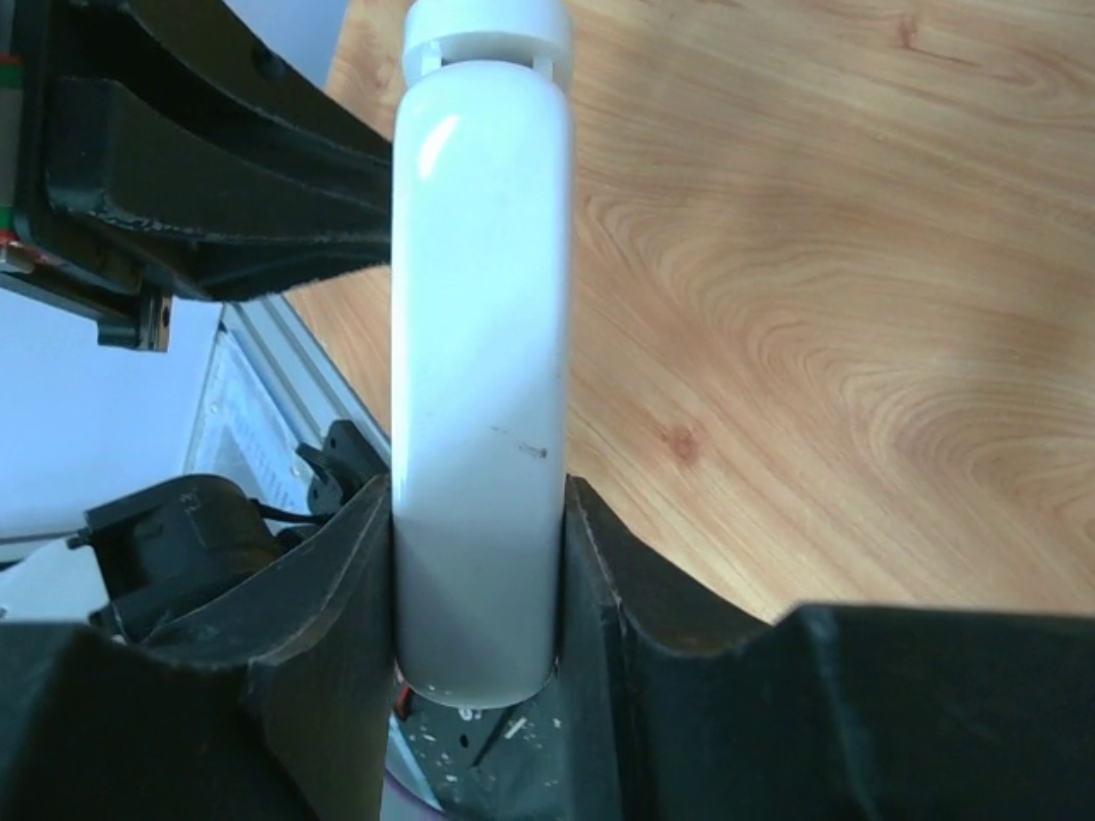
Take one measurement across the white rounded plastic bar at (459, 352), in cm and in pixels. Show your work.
Physical size ≈ 2.7 cm
Endpoints: (394, 352), (565, 354)
Size in the image = √((565 - 394)² + (354 - 352)²) = 171 px
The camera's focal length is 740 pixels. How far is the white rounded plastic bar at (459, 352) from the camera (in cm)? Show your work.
Depth = focal length × physical size / size in the image = 740 × 2.7 / 171 = 11.7 cm
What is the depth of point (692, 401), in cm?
26.2
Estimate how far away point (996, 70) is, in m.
0.190
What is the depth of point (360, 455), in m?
0.420
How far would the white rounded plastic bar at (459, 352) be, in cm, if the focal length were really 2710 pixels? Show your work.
Depth = focal length × physical size / size in the image = 2710 × 2.7 / 171 = 42.8 cm
